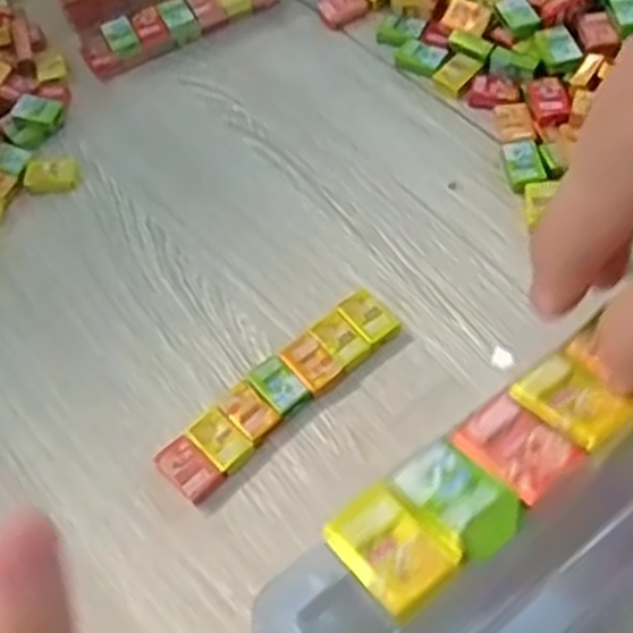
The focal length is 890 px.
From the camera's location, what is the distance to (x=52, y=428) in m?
0.397

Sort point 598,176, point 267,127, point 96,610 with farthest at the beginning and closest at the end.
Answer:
point 267,127 → point 96,610 → point 598,176

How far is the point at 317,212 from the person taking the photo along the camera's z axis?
450mm

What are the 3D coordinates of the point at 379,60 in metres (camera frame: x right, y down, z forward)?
(0.036, -0.146, 0.504)

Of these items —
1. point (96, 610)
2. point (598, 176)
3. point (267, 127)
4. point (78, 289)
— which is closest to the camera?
point (598, 176)

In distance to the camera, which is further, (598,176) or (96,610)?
(96,610)

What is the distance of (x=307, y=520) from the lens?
1.193 feet

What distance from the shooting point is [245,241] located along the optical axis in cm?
44.3

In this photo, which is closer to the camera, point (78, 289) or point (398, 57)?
point (78, 289)

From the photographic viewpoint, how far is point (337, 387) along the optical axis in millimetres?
393

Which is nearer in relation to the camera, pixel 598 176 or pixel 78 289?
pixel 598 176

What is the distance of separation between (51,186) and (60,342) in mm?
97

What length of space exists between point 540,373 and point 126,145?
0.340m

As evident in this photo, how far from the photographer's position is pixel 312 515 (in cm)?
36.5

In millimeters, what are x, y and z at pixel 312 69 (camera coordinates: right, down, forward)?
(-2, -142, 507)

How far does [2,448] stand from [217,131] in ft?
0.666

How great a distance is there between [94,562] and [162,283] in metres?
0.136

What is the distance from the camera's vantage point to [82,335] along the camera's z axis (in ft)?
1.374

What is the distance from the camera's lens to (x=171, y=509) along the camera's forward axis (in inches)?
14.56

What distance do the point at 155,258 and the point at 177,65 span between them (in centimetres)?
14.0

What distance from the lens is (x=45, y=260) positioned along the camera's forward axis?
443 millimetres

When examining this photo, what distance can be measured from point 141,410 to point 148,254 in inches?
3.39

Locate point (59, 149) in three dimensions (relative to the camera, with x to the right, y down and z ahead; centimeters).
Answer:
(-14.2, -9.2, 48.6)
